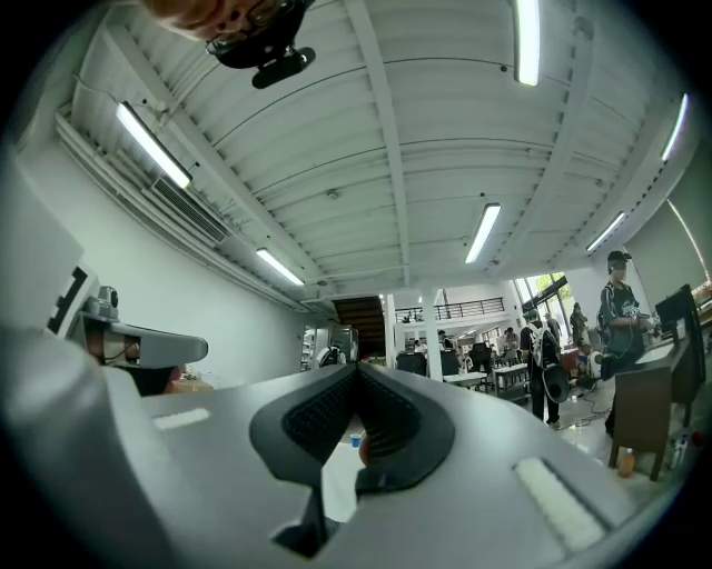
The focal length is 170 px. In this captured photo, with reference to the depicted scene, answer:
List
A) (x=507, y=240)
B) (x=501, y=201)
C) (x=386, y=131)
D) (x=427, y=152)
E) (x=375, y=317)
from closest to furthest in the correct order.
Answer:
1. (x=386, y=131)
2. (x=427, y=152)
3. (x=501, y=201)
4. (x=507, y=240)
5. (x=375, y=317)

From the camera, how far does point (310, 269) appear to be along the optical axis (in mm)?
2944

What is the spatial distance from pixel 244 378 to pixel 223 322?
118.7 cm

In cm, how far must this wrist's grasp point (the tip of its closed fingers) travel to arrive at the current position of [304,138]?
176.3

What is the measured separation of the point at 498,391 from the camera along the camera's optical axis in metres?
2.172

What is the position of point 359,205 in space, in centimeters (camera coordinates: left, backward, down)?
(-0.6, -188.6, -90.3)

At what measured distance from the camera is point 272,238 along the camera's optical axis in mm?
2362

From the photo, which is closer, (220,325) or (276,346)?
(220,325)

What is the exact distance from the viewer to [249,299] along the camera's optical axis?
10.431 feet

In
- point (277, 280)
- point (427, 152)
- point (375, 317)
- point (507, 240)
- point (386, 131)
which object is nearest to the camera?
point (386, 131)

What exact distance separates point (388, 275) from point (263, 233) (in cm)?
243.3

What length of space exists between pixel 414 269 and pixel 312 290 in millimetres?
2470

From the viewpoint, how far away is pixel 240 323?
2.865 meters

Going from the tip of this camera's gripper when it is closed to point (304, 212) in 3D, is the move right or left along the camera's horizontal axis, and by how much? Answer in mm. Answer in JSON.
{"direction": "left", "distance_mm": 690}

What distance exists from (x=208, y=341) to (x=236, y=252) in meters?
1.649

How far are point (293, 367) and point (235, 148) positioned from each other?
4.762m

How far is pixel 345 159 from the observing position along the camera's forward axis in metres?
1.381

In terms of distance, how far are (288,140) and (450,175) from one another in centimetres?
161.1

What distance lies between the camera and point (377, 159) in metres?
1.381

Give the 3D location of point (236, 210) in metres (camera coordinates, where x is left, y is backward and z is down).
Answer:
(1.627, -1.826, -0.932)

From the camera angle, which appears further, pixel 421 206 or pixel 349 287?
pixel 349 287

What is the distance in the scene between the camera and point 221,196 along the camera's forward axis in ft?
5.205

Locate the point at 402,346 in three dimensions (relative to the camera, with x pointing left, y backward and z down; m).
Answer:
(-1.113, -4.114, 1.705)

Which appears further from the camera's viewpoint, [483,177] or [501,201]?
[501,201]

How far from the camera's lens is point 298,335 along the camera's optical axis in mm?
4606

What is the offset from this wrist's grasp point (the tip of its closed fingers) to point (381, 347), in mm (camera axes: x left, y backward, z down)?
(-614, -4371, 1814)

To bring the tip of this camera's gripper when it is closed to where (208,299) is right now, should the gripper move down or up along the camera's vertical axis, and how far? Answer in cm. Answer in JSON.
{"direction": "down", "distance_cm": 27.1}
